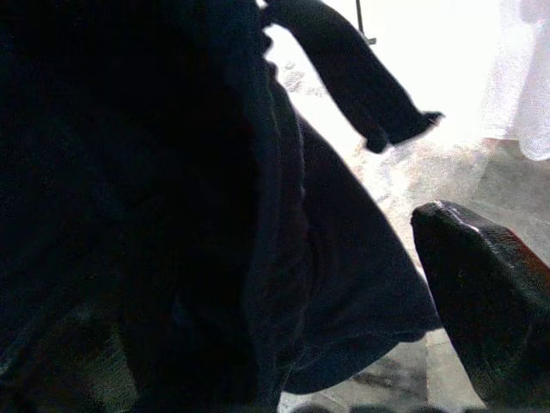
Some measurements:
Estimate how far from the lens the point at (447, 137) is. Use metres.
Looks like 0.848 m.
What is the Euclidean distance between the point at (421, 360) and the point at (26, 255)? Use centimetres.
Around 69.4 cm.
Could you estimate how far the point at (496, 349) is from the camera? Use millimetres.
Somewhere near 65 mm.
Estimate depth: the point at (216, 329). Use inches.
Approximately 3.6 in.
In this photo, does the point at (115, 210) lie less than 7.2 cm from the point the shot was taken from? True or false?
false
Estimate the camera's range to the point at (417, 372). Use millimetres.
Around 625 mm.
